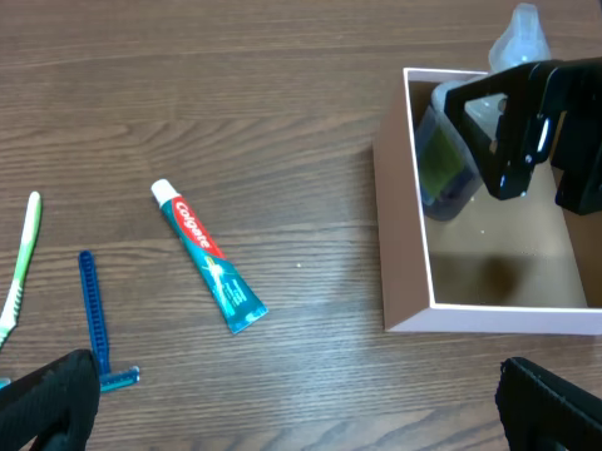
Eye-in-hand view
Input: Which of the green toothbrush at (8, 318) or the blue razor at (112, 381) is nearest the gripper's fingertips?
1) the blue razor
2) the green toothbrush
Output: 1) the blue razor
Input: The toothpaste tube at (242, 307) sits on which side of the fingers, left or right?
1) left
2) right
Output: 1) left
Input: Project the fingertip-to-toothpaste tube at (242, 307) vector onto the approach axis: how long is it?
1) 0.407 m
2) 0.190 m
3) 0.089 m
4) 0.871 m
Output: 2) 0.190 m
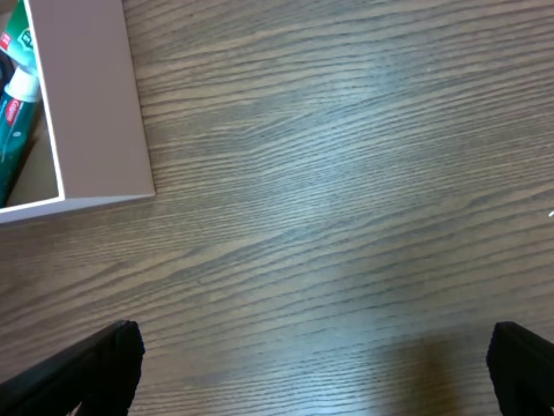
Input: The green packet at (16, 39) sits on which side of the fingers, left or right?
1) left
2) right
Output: 1) left
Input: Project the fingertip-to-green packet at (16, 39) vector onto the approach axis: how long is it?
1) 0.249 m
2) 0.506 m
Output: 1) 0.249 m
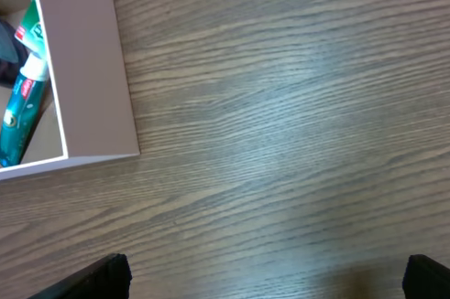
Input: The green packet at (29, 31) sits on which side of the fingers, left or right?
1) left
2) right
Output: 1) left
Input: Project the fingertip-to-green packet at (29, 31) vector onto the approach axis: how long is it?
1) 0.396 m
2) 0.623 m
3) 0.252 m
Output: 3) 0.252 m
